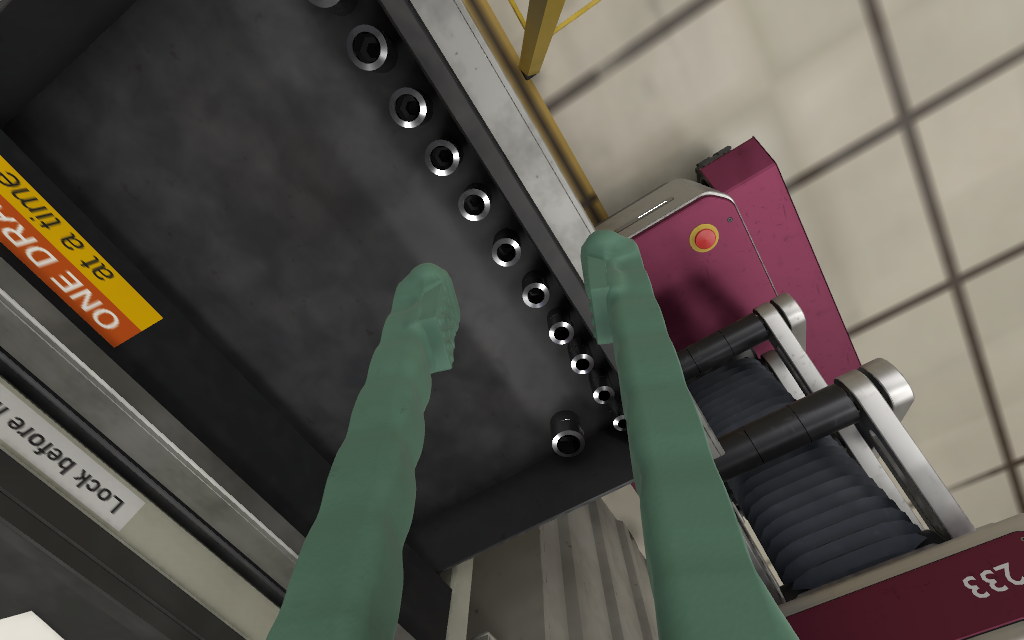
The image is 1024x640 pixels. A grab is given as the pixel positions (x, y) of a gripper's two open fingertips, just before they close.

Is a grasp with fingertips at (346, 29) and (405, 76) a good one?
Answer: Yes

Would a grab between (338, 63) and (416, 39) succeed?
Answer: Yes

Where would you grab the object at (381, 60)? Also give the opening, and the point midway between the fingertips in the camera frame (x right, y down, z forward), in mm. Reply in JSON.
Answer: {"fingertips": [[369, 85], [384, 16]], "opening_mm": 53, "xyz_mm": [-112, -223, 409]}

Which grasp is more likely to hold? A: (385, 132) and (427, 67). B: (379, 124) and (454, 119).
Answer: A

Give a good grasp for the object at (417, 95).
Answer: [[412, 73], [417, 139]]

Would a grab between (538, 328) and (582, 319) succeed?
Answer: Yes

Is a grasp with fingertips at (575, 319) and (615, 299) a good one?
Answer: No

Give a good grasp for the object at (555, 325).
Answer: [[537, 324], [580, 315]]

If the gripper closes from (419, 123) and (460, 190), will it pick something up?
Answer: No

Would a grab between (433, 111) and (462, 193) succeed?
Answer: No

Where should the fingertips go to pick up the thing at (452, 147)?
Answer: [[437, 185], [456, 121]]

